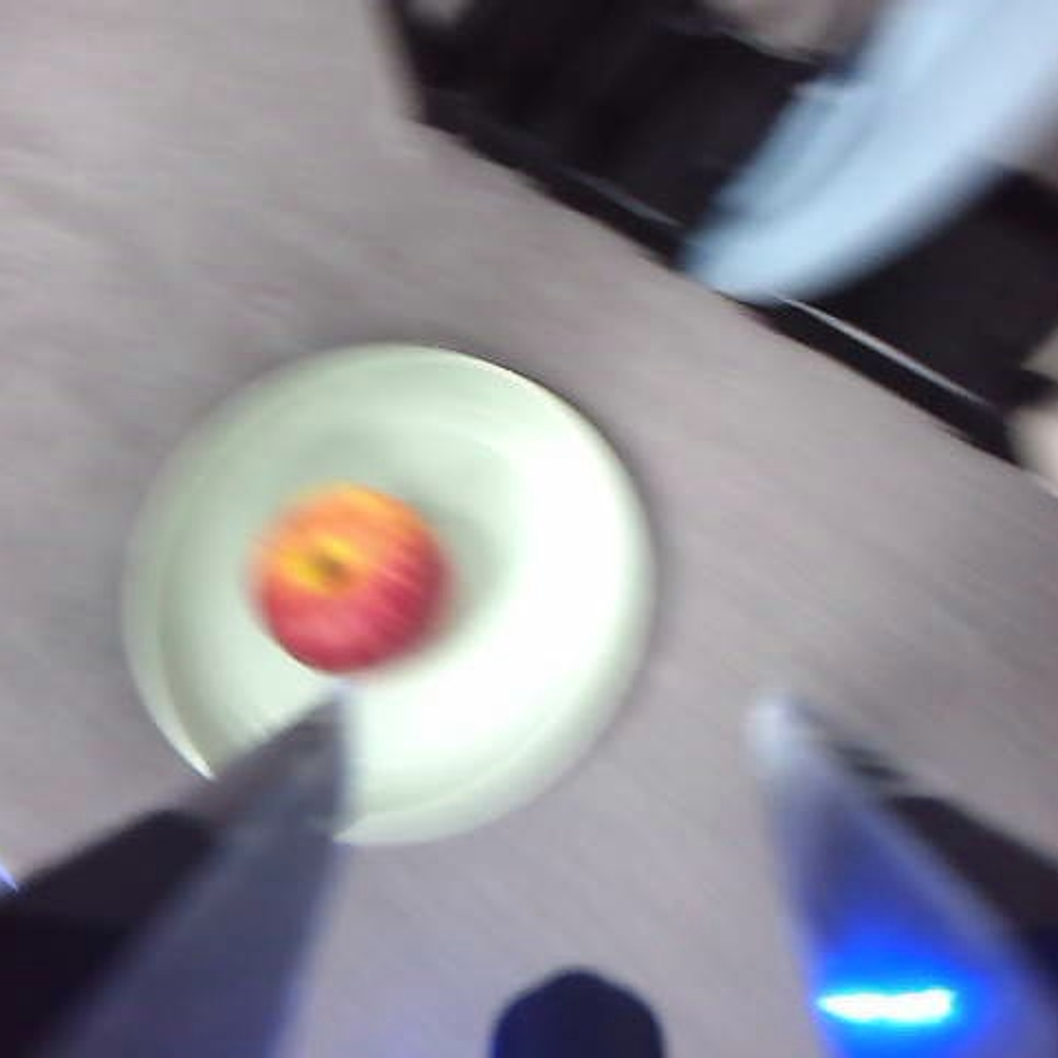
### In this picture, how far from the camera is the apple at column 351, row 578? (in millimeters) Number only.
346

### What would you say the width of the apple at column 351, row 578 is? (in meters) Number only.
0.066

